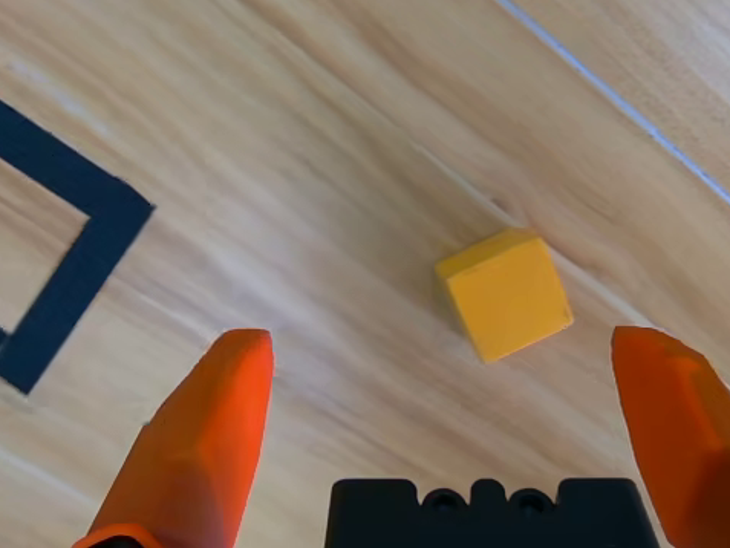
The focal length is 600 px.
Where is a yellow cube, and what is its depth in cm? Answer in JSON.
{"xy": [502, 283], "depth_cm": 22.9}
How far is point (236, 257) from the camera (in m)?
0.257
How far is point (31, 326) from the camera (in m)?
0.255
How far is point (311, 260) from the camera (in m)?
0.260
